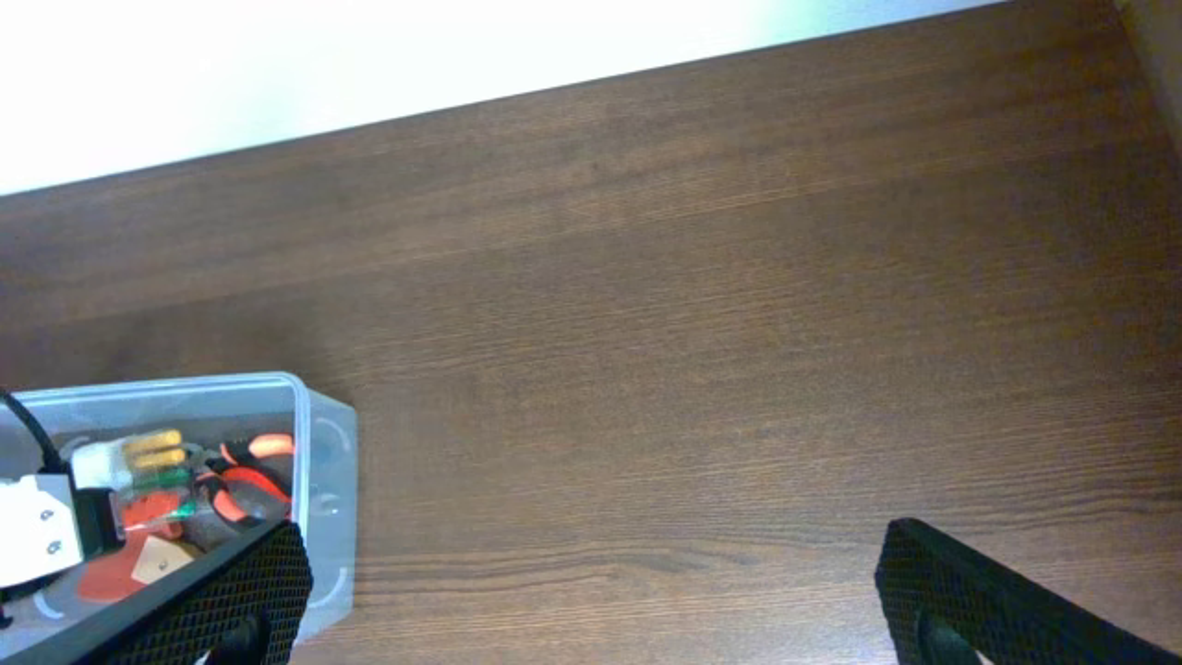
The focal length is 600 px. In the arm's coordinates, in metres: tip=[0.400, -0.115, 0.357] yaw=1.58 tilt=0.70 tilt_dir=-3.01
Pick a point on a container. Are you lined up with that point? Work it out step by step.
Container: at (265, 403)
Spot straight below the gripper: (641, 508)
Gap right in the picture ≈ -0.288 m
Gap up in the picture ≈ 0.077 m
Picture right, in the arm's axes = (cos(yaw), sin(yaw)) = (cos(1.58), sin(1.58)) = (-0.009, 1.000)
Picture up, in the arm's axes = (-sin(yaw), cos(yaw)) = (-1.000, -0.009)
Move = gap right · picture right + gap up · picture up = -0.288 · (-0.009, 1.000) + 0.077 · (-1.000, -0.009) = (-0.074, -0.289) m
New position = tip + move = (0.400, -0.115) + (-0.074, -0.289) = (0.326, -0.404) m
Distance to move = √((-0.074)² + (-0.289)²) = 0.298 m
Lined up (within 0.02 m)? 0.298 ≥ 0.02, so no
